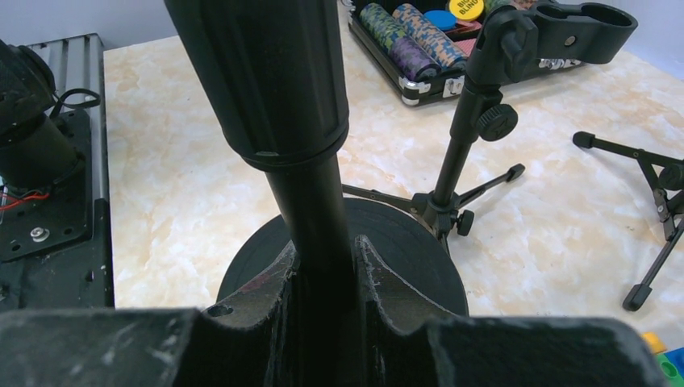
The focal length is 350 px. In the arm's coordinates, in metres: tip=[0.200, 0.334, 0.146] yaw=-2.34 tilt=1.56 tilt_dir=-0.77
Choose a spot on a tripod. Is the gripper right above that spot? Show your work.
Tripod: at (668, 183)
Spot straight below the gripper: (335, 344)
Error right in the picture ≈ 0.275 m
Error up in the picture ≈ 0.109 m
Picture right, in the arm's axes = (cos(yaw), sin(yaw)) = (cos(-2.34), sin(-2.34)) = (-0.696, -0.718)
Picture up, in the arm's axes = (-sin(yaw), cos(yaw)) = (0.718, -0.696)
Move = error right * picture right + error up * picture up = 0.275 * (-0.696, -0.718) + 0.109 * (0.718, -0.696) = (-0.113, -0.273) m
Goal = tip + move = (0.200, 0.334) + (-0.113, -0.273) = (0.087, 0.061) m
Distance to move = sqrt((-0.113)^2 + (-0.273)^2) = 0.295 m
Lined up (within 0.02 m)? 0.295 >= 0.02, so no
